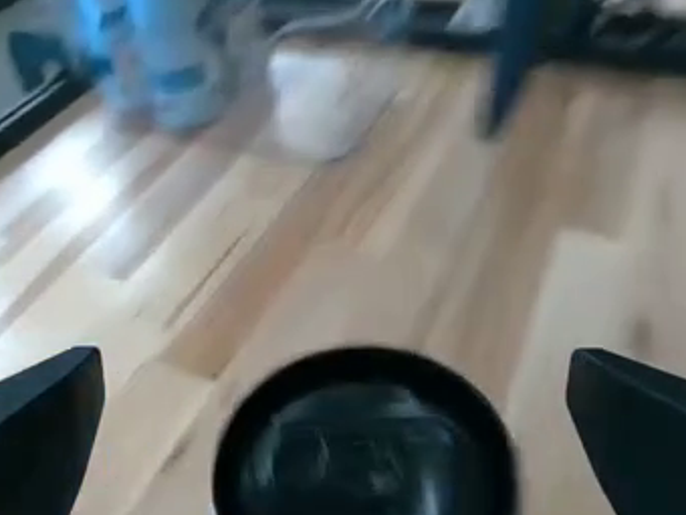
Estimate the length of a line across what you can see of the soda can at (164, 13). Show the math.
Real size ~ 5.4 cm
Opposite edges: (134, 21), (209, 3)
Size in pixels = sqrt((209 - 134)**2 + (21 - 3)**2) = 77 px
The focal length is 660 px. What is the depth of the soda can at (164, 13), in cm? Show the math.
Depth = focal length * real size / size in pixels = 660 * 5.4 / 77 = 46.3 cm
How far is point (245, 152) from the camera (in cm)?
48.1
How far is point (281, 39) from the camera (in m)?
0.611
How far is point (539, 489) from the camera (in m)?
0.269
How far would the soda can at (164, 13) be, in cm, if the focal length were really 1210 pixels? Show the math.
Depth = focal length * real size / size in pixels = 1210 * 5.4 / 77 = 84.9 cm
